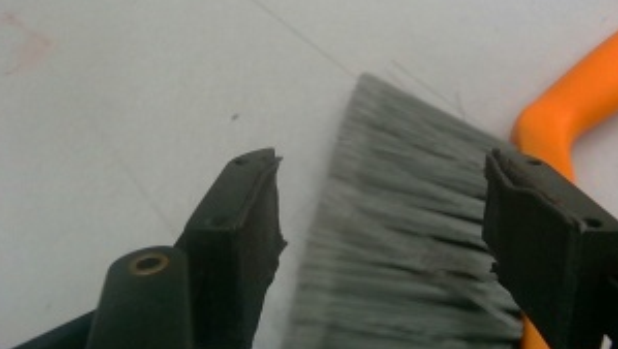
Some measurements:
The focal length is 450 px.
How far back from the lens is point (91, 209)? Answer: 172 mm
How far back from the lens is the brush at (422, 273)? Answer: 143 mm
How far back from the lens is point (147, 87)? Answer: 198 mm
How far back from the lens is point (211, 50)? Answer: 203 mm
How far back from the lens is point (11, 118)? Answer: 200 mm
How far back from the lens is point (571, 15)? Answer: 184 mm
